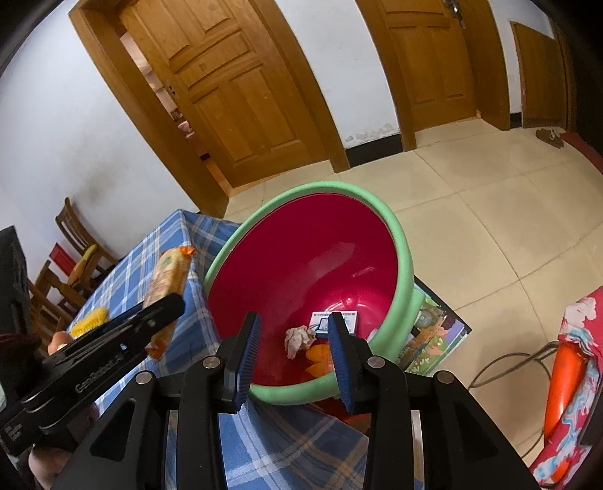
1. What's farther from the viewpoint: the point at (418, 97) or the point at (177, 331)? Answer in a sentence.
My answer is the point at (418, 97).
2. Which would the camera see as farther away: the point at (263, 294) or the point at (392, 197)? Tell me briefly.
Probably the point at (392, 197).
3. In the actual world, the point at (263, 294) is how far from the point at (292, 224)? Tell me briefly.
Roughly 123 millimeters.
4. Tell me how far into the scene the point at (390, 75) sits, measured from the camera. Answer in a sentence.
The camera is 842 millimeters from the point at (390, 75).
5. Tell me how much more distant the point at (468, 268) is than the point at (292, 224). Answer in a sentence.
I'd say 318 millimeters.
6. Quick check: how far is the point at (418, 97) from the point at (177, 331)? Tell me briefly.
Estimated: 1722 millimeters.
